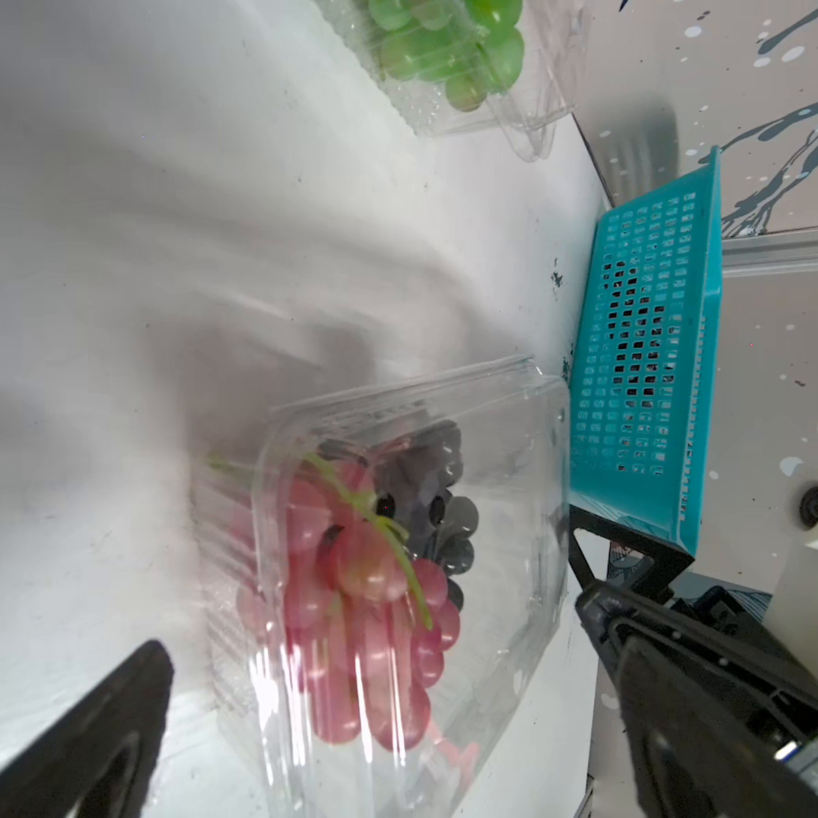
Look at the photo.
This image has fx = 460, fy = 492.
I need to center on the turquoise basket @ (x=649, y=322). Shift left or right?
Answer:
right
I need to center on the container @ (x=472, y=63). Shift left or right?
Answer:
right
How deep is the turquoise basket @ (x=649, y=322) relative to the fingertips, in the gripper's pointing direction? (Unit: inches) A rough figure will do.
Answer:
approx. 13 inches
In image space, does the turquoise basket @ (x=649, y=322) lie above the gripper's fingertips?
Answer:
yes
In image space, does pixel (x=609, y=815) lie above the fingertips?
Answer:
no
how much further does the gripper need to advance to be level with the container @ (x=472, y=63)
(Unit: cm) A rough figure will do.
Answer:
approx. 15 centimetres
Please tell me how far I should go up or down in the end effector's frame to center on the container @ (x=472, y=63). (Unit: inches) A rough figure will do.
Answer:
5 inches up
